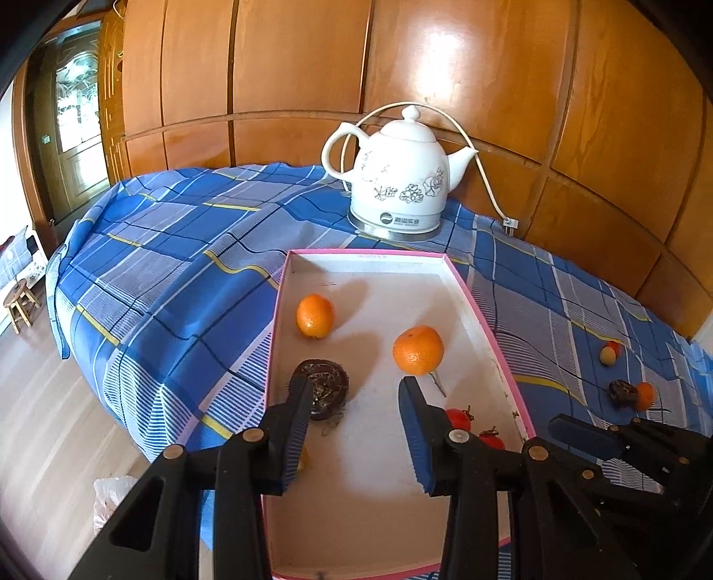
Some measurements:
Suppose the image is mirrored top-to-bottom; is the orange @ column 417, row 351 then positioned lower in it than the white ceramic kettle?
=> no
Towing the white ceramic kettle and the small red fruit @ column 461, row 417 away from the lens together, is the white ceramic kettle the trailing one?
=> no
